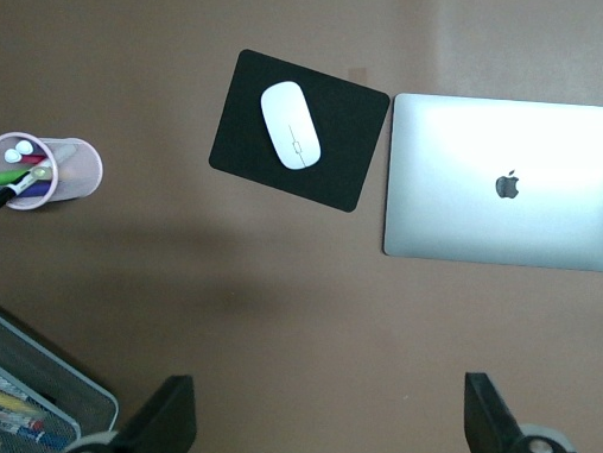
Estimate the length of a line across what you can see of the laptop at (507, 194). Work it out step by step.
Real size: about 20.8 cm
Opposite edges: (502, 262), (514, 101)
Apparent size = sqrt((514 - 502)^2 + (262 - 101)^2) = 161 px
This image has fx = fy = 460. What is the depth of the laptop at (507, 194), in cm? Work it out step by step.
Distance = focal length * real size / apparent size = 460 * 20.8 / 161 = 59.4 cm
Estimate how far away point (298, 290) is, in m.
0.632
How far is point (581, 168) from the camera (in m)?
0.585
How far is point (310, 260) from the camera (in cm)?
62.7
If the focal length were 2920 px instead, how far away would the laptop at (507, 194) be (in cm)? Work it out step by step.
Distance = focal length * real size / apparent size = 2920 * 20.8 / 161 = 377.2 cm
